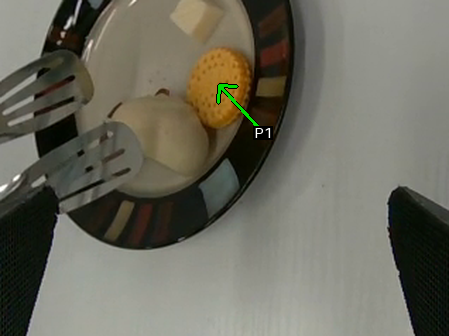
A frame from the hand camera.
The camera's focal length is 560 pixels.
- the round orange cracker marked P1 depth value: 32.9 cm
